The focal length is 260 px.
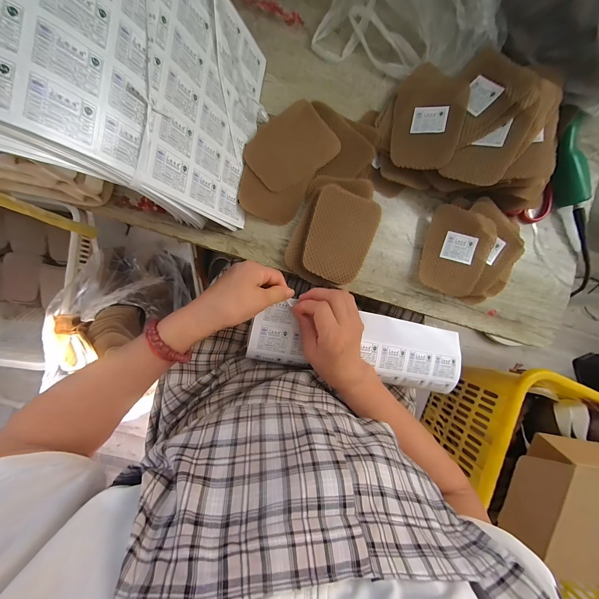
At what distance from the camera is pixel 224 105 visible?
0.328 meters

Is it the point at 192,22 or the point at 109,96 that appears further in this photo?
the point at 192,22

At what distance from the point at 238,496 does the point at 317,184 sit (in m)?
0.375

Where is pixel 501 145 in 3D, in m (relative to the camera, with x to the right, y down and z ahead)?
(0.269, -0.205, 0.346)

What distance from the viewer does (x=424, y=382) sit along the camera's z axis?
1.334 ft

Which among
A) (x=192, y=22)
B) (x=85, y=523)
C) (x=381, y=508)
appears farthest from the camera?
(x=192, y=22)

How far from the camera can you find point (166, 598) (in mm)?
131

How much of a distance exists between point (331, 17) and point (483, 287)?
0.477 metres

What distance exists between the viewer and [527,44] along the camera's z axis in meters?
0.376

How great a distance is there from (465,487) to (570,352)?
133.2 cm

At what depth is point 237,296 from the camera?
27.0 centimetres

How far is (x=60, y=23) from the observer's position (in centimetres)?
19.4

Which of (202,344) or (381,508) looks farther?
(202,344)

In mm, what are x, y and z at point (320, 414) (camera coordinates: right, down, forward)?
(21, 117, 265)

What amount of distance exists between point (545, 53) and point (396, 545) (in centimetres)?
61.6

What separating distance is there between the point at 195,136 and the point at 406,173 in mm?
293

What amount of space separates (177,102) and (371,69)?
1.032 feet

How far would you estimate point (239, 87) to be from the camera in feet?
1.139

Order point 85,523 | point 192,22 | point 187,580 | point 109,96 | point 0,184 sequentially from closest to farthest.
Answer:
point 187,580 → point 85,523 → point 109,96 → point 192,22 → point 0,184

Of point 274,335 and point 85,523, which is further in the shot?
point 274,335

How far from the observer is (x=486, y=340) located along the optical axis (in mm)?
1050

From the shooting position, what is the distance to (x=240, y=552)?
0.149m

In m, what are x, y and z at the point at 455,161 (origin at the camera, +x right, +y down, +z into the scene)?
(0.218, -0.193, 0.364)
